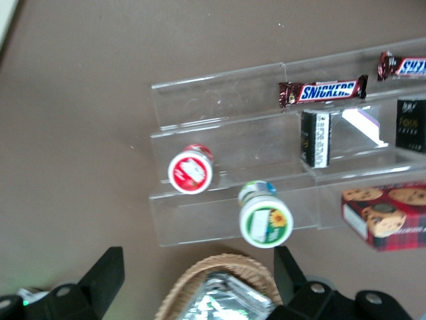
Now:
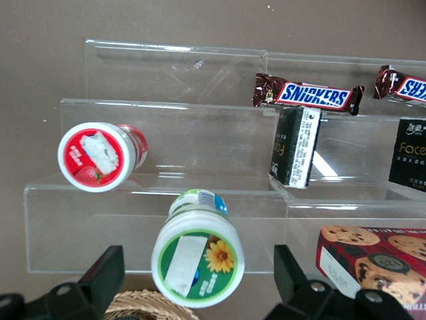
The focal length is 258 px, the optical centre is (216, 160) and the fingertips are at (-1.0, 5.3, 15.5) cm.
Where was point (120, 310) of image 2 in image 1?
[210, 268]
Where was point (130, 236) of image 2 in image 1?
[216, 216]
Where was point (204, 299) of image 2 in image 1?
[272, 243]
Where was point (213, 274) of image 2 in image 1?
[275, 228]
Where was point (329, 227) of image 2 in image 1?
[348, 190]
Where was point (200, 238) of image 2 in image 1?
[265, 211]
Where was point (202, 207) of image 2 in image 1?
[261, 193]
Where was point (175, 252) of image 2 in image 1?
[252, 220]
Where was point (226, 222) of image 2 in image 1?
[278, 199]
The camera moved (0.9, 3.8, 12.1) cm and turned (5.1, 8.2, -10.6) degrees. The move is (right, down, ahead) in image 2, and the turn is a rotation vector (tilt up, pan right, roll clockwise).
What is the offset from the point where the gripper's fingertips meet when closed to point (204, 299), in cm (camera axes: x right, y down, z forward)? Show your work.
Same point in image 1: (272, 243)
Lens distortion: small
Without the rotation = (272, 243) rotated by (-5.1, -8.2, 10.6) degrees = (217, 273)
Shift in y = 273 − 299 = -26 px
Pixels from centre = 273 − 160 = 113 px
Depth = (focal length × move down − pixels from centre × move ahead) ÷ shift = (258 × 3.8 − 113 × 12.1) ÷ (-26) = (980.4 − 1367.3) ÷ (-26) = -386.9 ÷ (-26) = 14.9 cm
Right of the camera = (x − centre x) × depth ÷ focal length = (204 − 216) × 14.9 ÷ 258 = -0.7 cm
Down from the camera = (y − centre y) × depth ÷ focal length = (299 − 160) × 14.9 ÷ 258 = 8.0 cm
From the fingertips = (right, down, depth) − fingertips = (-0.7, 8.0, 14.9) − (-1.0, 5.3, 15.5) = (0.3, 2.7, -0.6) cm
Between the fingers? no
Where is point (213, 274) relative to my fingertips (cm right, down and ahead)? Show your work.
Same point in image 1: (275, 228)
Lens distortion: small, but the point shifts too little to triangulate reliably
Depth by eye ≈ 14.4 cm
Right of the camera = (x − centre x) × depth ÷ focal length = (213 − 216) × 14.4 ÷ 258 = -0.2 cm
Down from the camera = (y − centre y) × depth ÷ focal length = (274 − 160) × 14.4 ÷ 258 = 6.4 cm
From the fingertips = (right, down, depth) − fingertips = (-0.2, 6.4, 14.4) − (-1.0, 5.3, 15.5) = (0.8, 1.1, -1.1) cm
Between the fingers? yes
